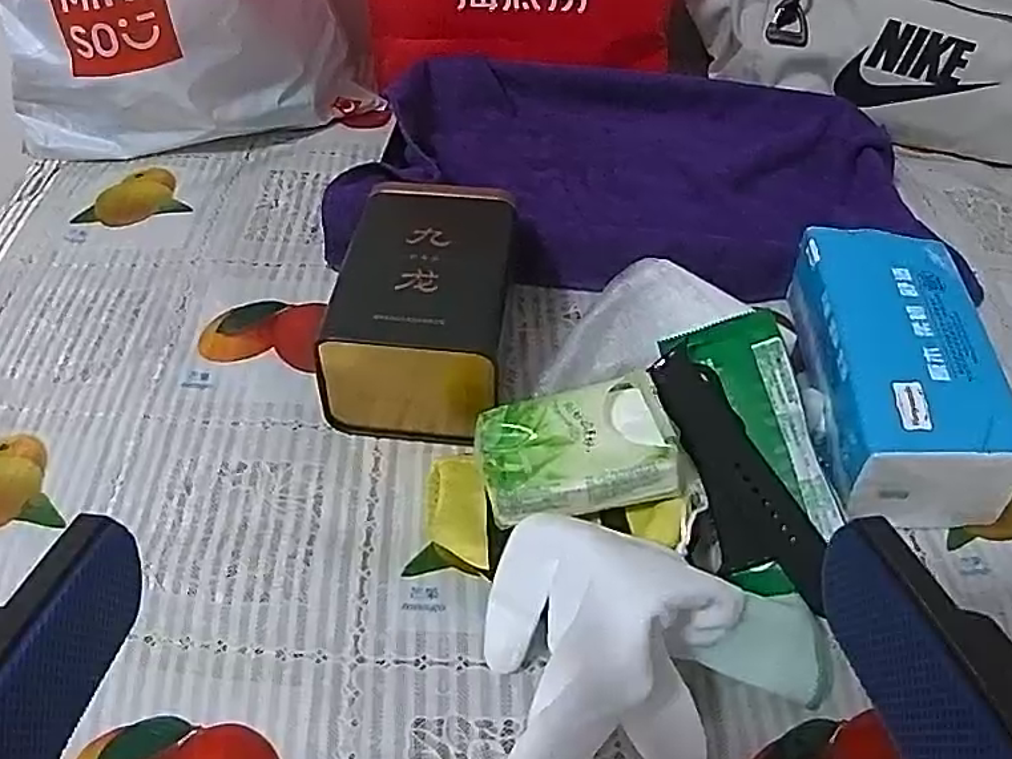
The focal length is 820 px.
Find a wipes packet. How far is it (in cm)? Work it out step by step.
Location: (585, 444)
Opposite edges: (481, 478), (673, 430)
Size in pixels = √((673 - 481)² + (478 - 430)²) = 198 px
Physical size ≈ 7.7 cm
Depth = focal length · physical size / size in pixels = 820 · 7.7 / 198 = 31.9 cm
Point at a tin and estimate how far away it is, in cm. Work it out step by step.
Location: (419, 298)
Opposite edges: (327, 302), (505, 322)
Size in pixels = √((505 - 327)² + (322 - 302)²) = 179 px
Physical size ≈ 7.9 cm
Depth = focal length · physical size / size in pixels = 820 · 7.9 / 179 = 36.2 cm
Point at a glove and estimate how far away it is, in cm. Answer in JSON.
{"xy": [592, 644], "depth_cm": 24.9}
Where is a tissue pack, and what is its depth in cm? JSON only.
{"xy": [904, 384], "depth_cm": 32.4}
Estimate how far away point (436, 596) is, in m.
0.313
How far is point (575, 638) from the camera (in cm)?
25.2
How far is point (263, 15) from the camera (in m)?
0.508
